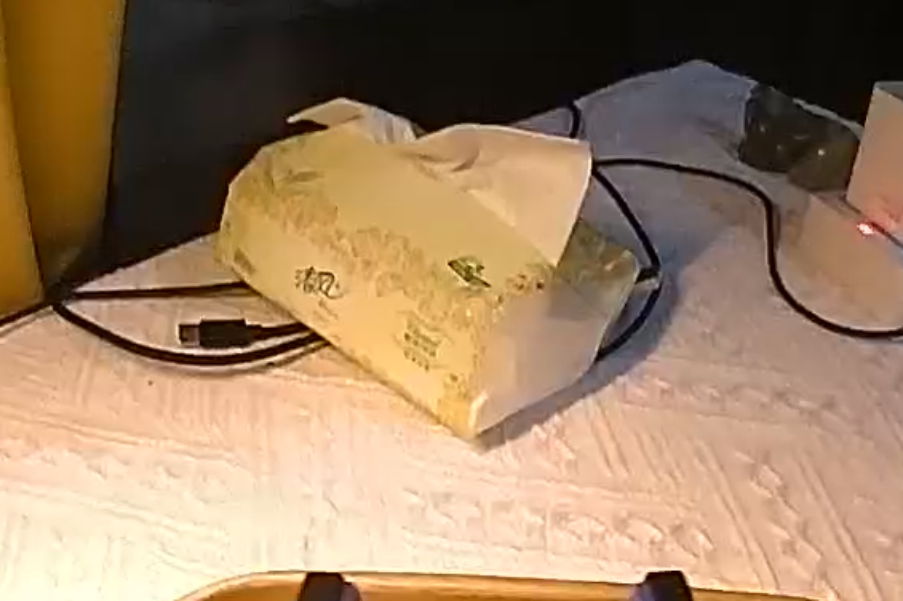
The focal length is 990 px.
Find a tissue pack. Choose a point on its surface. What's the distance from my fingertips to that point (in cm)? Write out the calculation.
Where the fingertips would meet: at (489, 597), depth: about 13.1 cm
Tissue pack: at (446, 258), depth: about 29.2 cm
Forward = object depth - fingertip depth = 29.2 - 13.1 = 16.1 cm
Right of the fingertips: about -1.3 cm
Down from the fingertips: about -5.9 cm
Distance = sqrt(forward^2 + right^2 + down^2) = sqrt(16.1^2 + (-1.3)^2 + (-5.9)^2) = 17.2 cm
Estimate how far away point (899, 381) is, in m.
0.351
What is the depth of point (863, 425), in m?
0.328
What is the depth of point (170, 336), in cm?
33.7
